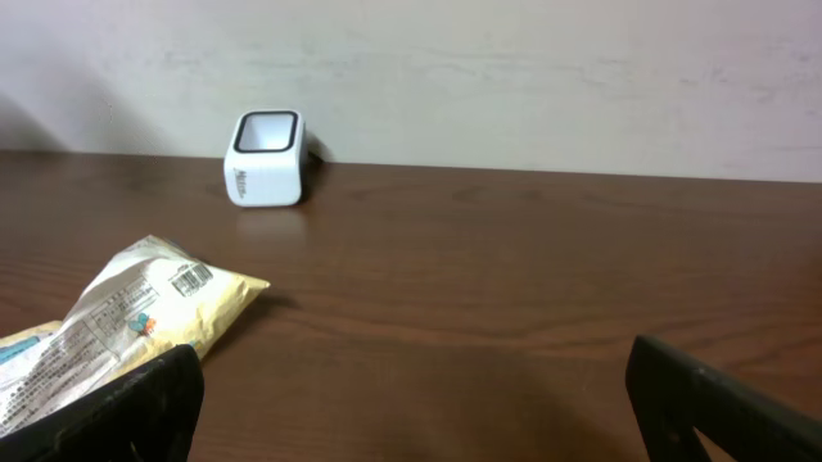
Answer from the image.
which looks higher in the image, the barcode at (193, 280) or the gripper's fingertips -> The barcode at (193, 280)
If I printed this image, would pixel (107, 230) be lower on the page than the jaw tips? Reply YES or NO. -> NO
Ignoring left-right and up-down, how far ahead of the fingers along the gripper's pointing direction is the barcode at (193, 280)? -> Approximately 193 millimetres
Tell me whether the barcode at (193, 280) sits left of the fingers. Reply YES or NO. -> YES
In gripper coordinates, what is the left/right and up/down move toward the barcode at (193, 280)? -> Left by 161 millimetres, down by 92 millimetres
